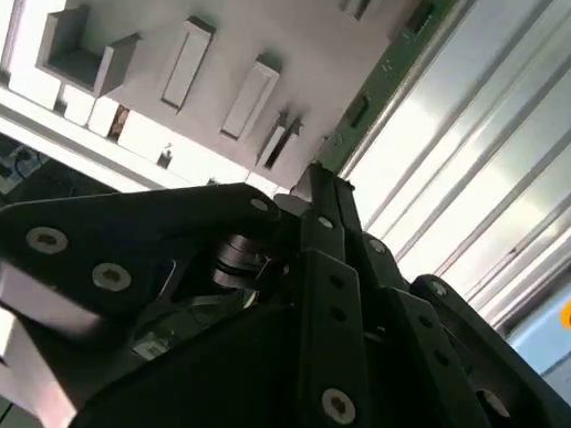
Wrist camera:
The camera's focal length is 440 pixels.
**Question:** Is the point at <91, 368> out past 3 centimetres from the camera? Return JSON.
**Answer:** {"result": true}

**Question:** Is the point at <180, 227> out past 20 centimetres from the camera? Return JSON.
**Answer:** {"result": false}

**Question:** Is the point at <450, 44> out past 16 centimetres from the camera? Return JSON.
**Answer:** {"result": true}

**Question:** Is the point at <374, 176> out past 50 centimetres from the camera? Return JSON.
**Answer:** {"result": false}

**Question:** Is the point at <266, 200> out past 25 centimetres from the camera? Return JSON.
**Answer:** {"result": false}

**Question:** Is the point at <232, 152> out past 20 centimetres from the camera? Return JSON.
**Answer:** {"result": true}

